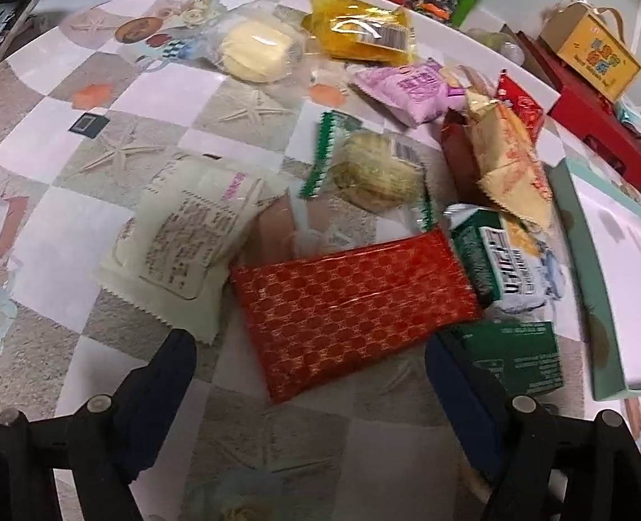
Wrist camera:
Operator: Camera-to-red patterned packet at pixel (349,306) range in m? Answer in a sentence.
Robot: Along the camera's viewing axis, the red patterned packet at pixel (349,306) is 0.154 meters out.
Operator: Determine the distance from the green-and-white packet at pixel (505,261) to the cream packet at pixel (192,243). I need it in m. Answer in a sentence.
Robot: distance from the green-and-white packet at pixel (505,261) to the cream packet at pixel (192,243) is roughly 0.161 meters
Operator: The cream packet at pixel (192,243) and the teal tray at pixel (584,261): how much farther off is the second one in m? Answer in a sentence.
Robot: Compared with the cream packet at pixel (192,243), the teal tray at pixel (584,261) is farther from the lens by 0.087 meters.
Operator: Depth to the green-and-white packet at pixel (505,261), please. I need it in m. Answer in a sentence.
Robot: Judging by eye, the green-and-white packet at pixel (505,261) is 0.173 meters from the camera.
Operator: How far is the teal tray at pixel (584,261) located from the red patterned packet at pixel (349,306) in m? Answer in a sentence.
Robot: A string stretched from the teal tray at pixel (584,261) to the red patterned packet at pixel (349,306) would measure 0.218 meters.
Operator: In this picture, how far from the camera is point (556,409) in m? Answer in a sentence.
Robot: From the viewpoint of this photo, point (556,409) is 0.166 meters away.
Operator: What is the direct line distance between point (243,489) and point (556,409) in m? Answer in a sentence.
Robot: The distance separating point (243,489) and point (556,409) is roughly 0.188 meters.
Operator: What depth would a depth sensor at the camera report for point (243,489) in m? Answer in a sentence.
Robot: Judging by eye, point (243,489) is 0.114 meters from the camera.
